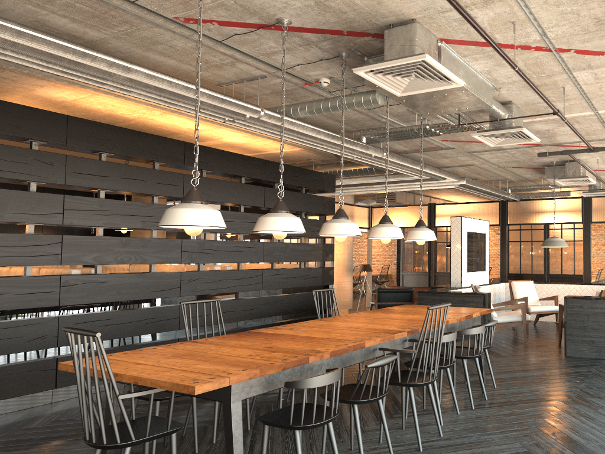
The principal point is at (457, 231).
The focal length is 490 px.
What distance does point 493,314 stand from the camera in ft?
26.2

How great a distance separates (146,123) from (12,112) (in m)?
2.07

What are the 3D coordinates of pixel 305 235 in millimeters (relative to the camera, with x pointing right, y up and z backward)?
(-2369, -56, -7628)

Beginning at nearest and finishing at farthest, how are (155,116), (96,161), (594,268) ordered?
1. (96,161)
2. (155,116)
3. (594,268)

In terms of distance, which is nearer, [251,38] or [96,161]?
[251,38]

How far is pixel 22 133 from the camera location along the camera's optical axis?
4424mm

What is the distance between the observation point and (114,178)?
512 centimetres

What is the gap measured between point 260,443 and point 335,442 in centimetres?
108

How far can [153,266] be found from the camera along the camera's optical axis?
560cm

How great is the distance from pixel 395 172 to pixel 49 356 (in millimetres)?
6517

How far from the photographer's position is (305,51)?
4.12 m

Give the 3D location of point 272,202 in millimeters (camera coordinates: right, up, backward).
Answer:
(-2666, 422, -7031)

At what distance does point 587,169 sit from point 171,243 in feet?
19.2

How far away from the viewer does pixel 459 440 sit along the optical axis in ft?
12.2

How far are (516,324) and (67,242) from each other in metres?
5.88

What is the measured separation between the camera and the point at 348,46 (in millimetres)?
4026

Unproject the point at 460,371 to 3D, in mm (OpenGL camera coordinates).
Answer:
(31, -1683, -5930)

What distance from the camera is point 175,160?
5724mm

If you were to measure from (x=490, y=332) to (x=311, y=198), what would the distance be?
3.99m

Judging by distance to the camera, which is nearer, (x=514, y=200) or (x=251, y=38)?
(x=251, y=38)

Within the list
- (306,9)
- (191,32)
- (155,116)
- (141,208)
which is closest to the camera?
(306,9)

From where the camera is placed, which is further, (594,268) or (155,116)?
(594,268)

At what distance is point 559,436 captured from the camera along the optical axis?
12.5 ft
